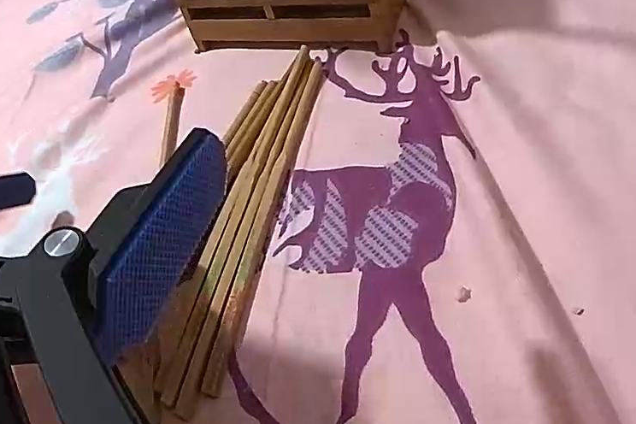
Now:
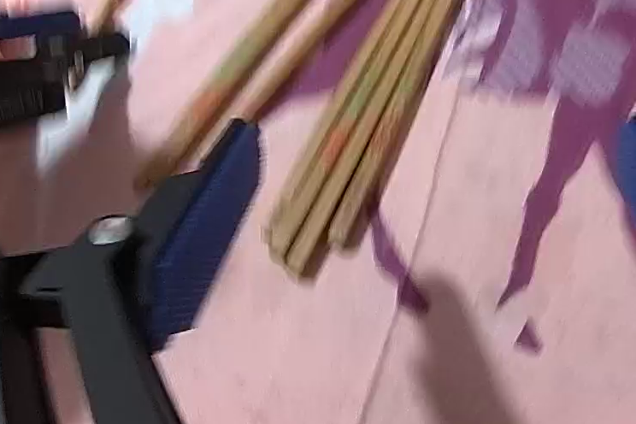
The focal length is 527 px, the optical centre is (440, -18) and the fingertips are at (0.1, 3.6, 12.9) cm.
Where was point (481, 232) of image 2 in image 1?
[315, 376]
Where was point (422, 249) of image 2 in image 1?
[271, 392]
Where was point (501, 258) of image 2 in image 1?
[332, 395]
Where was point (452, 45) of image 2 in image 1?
[278, 230]
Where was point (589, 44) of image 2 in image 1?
[386, 219]
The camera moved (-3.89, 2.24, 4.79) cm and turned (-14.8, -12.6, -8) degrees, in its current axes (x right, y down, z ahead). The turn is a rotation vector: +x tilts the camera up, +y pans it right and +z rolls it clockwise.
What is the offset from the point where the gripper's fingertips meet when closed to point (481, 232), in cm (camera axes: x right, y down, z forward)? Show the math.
Same point in image 1: (315, 376)
Lens distortion: too large to triangulate
Estimated depth ≈ 14.6 cm
Right of the camera ≈ 1.2 cm
Down from the camera ≈ 7.6 cm
From the fingertips = (right, down, depth) - fingertips = (1.2, 7.6, 14.6) - (0.1, 3.6, 12.9) = (1.1, 4.0, 1.7) cm
Is that point where the fingertips would close? no
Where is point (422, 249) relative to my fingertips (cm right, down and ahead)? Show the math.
Same point in image 1: (271, 392)
Lens distortion: too large to triangulate
Estimated depth ≈ 14.5 cm
Right of the camera ≈ -0.5 cm
Down from the camera ≈ 8.1 cm
From the fingertips = (right, down, depth) - fingertips = (-0.5, 8.1, 14.5) - (0.1, 3.6, 12.9) = (-0.6, 4.5, 1.6) cm
Is that point where the fingertips would close? no
